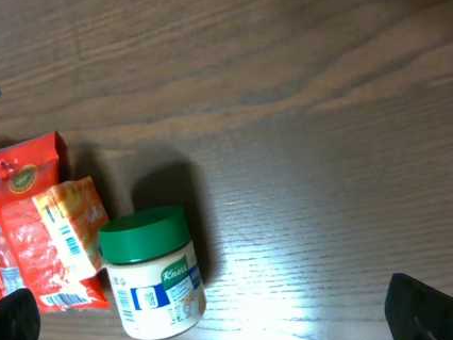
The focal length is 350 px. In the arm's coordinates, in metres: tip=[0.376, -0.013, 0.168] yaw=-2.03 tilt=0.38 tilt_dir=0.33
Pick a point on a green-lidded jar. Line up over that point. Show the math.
Green-lidded jar: pixel (146, 241)
Going straight down, the gripper lands at: (267, 194)
Error right in the image ≈ -0.074 m
Error up in the image ≈ -0.026 m
Image right, in the arm's axes = (cos(yaw), sin(yaw)) = (cos(-2.03), sin(-2.03)) = (-0.443, -0.896)
Image up, in the arm's axes = (-sin(yaw), cos(yaw)) = (0.896, -0.443)
Move = error right × image right + error up × image up = -0.074 × (-0.443, -0.896) + (-0.026) × (0.896, -0.443) = (0.009, 0.078) m
New position = tip + move = (0.376, -0.013) + (0.009, 0.078) = (0.385, 0.065) m
Distance to move = √(0.009² + 0.078²) = 0.079 m
Lined up before moving (within 0.02 m)? 0.079 ≥ 0.02, so no
